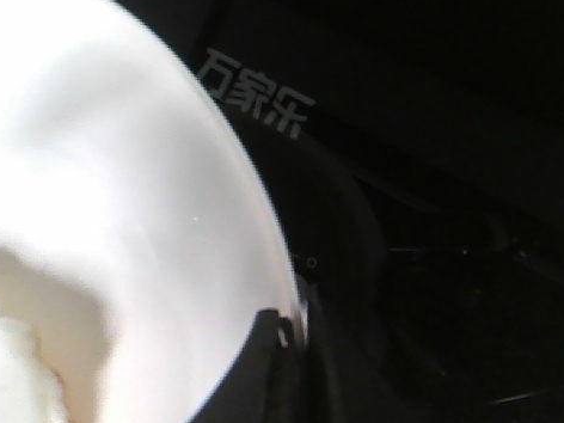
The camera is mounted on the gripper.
1. Depth difference? pixel (417,294) vs. pixel (252,306).
approximately 0.059 metres
2. Depth difference? pixel (138,313) vs. pixel (276,392).
approximately 0.069 metres
3. Depth difference? pixel (111,262) vs. pixel (284,282).
approximately 0.029 metres
